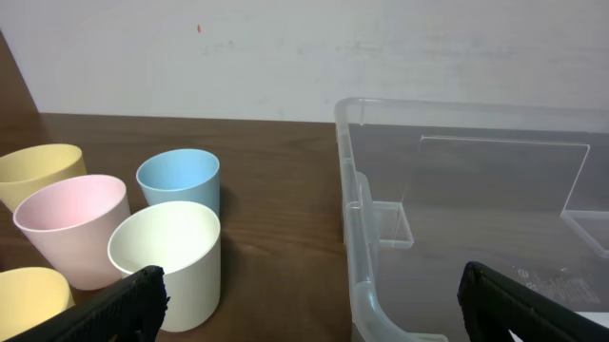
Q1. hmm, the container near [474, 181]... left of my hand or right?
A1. Right, that's it.

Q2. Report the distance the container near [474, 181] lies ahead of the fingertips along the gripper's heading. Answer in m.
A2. Roughly 0.257 m ahead of the tips.

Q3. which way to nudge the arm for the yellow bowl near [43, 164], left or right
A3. Left!

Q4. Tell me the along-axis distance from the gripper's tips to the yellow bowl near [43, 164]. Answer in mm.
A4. 225 mm or so.

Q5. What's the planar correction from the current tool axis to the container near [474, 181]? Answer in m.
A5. Shift 0.202 m right and 0.102 m down.

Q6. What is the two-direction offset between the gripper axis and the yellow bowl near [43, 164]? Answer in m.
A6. Shift 0.282 m left and 0.065 m down.

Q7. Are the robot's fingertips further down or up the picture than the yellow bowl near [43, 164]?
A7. The robot's fingertips are further down in the picture.

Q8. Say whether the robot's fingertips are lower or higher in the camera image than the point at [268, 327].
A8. In the camera image, the robot's fingertips appear higher than the point at [268, 327].

